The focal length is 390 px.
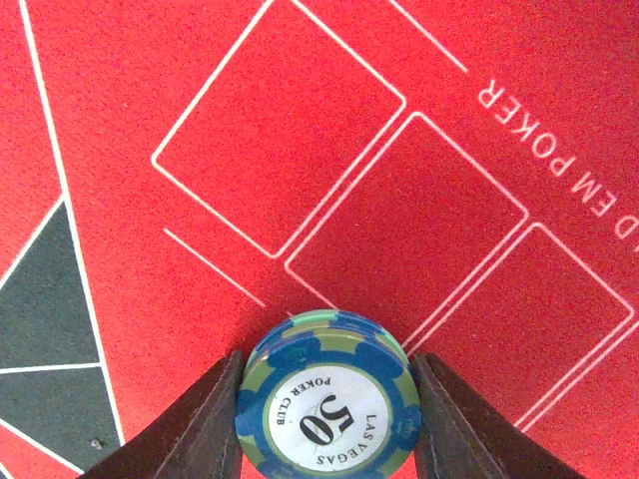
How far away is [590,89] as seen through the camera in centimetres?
8.2

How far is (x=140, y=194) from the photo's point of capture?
86 millimetres

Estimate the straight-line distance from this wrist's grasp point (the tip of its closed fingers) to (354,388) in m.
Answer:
0.015

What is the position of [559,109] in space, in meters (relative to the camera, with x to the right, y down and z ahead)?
(0.052, -0.028, 0.082)

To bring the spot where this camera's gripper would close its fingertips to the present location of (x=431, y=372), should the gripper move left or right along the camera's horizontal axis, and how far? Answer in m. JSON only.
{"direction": "right", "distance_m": 0.021}

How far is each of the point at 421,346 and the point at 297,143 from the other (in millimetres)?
56

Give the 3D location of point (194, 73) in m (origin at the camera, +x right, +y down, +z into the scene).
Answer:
(-0.025, -0.035, 0.081)

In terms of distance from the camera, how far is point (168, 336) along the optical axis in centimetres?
9.3

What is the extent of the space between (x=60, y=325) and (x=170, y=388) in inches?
1.18

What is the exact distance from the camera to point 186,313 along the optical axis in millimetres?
92

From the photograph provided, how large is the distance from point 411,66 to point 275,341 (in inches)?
2.54

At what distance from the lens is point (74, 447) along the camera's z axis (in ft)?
0.325

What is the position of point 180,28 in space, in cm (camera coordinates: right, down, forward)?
(-2.8, -4.3, 7.9)

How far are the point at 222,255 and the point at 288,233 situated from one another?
0.052 feet

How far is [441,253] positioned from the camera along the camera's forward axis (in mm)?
89

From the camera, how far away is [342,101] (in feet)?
0.269

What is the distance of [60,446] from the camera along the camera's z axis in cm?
9.9

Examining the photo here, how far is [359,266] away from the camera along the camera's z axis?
8.9cm

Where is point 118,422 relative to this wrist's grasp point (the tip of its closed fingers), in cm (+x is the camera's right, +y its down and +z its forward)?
(-5.2, 1.3, 0.2)

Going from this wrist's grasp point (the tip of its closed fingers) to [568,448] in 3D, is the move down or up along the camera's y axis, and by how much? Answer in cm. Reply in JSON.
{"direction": "down", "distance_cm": 2.0}
